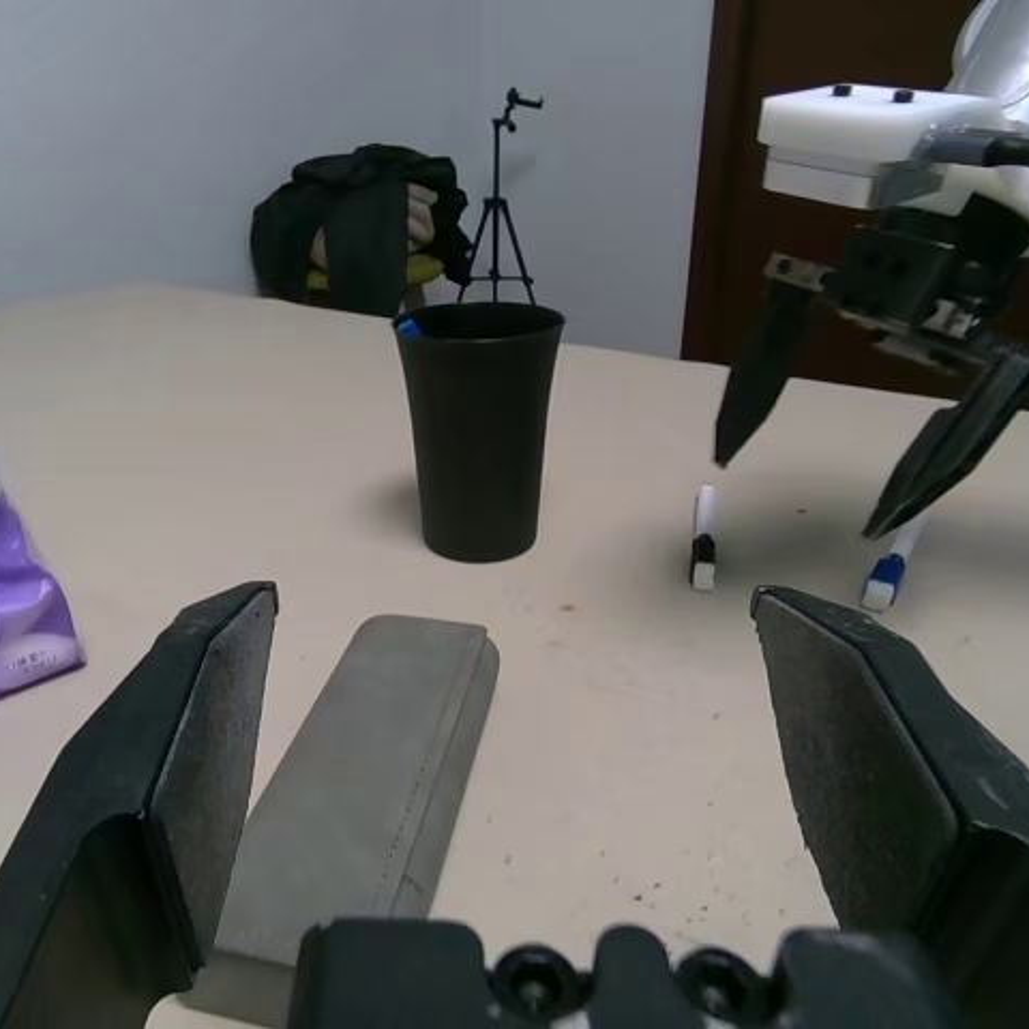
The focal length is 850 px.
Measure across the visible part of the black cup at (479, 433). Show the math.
True size ≈ 13.0 cm
Opposite edges: (479, 305), (479, 560)
Apparent size = 560 − 305 = 255 px
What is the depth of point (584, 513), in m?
0.469
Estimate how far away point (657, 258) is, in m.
2.211
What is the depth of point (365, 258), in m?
1.655
